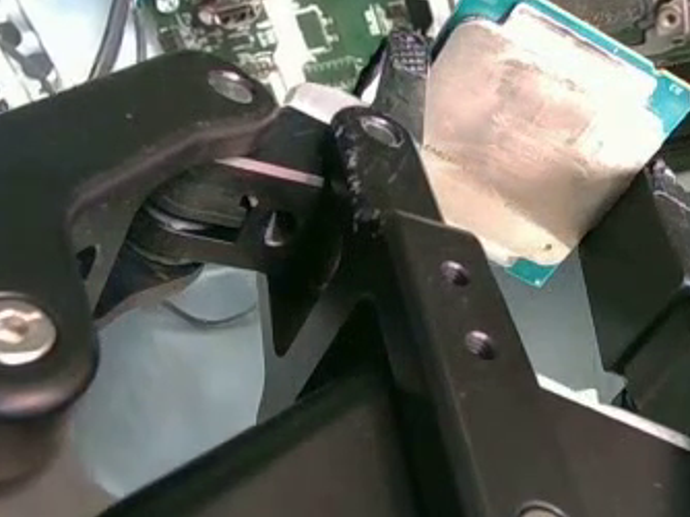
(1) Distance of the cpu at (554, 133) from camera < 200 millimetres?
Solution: yes
